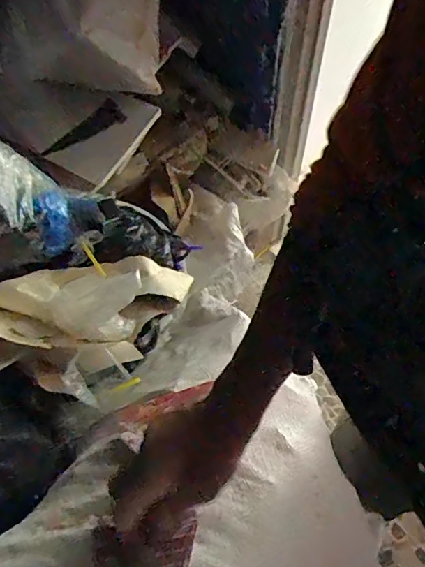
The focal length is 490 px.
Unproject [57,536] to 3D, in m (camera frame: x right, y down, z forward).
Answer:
(-0.148, 0.241, 0.449)

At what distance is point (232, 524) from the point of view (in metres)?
0.45

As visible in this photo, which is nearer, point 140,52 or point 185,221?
point 140,52

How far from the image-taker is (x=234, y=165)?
1.41 meters

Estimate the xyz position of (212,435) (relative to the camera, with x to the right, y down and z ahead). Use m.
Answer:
(0.000, 0.131, 0.416)

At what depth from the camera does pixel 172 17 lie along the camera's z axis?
3.614 feet

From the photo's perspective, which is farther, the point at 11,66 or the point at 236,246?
the point at 236,246

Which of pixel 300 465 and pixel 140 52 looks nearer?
pixel 300 465

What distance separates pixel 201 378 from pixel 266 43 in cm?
104.5

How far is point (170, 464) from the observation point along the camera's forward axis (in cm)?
40.4

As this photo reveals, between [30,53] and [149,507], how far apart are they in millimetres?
781

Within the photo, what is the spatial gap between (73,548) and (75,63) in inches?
32.36

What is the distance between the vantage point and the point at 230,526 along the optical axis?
1.474 feet

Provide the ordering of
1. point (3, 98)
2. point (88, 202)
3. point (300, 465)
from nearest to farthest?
point (300, 465)
point (88, 202)
point (3, 98)

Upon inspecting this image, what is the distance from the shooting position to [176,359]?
0.66m

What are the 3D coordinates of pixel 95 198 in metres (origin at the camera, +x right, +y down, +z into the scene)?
(-0.196, -0.139, 0.840)

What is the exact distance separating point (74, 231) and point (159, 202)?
1.451 feet

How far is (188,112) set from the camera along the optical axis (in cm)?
130.0

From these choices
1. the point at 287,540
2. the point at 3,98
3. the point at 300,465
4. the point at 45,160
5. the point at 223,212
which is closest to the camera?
the point at 287,540

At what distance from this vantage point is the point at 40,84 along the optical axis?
3.045 ft

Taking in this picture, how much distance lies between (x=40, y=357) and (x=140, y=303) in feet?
0.54

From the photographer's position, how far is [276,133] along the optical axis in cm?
132.0

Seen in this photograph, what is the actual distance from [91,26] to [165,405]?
0.76m
